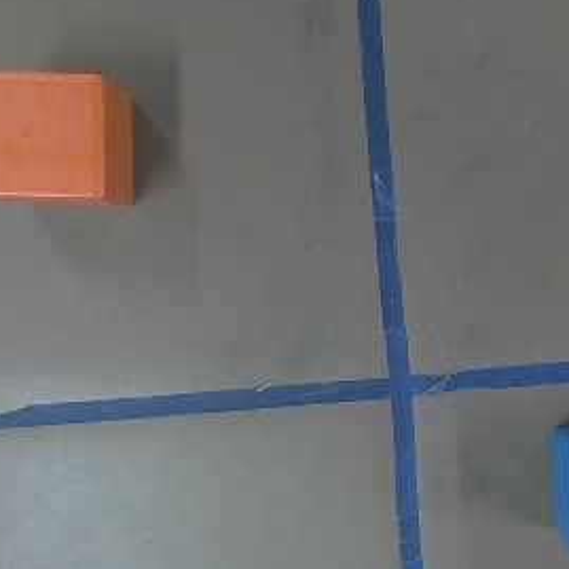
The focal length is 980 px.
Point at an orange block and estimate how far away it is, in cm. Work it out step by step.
Location: (56, 127)
Edge pixels: (58, 75), (58, 202)
Span in pixels = 202 - 75 = 127 px
Real span ≈ 4.9 cm
Depth = focal length × real span / span in pixels = 980 × 4.9 / 127 = 37.8 cm
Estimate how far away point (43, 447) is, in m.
0.464
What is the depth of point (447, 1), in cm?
43.1
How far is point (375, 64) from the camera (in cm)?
43.5
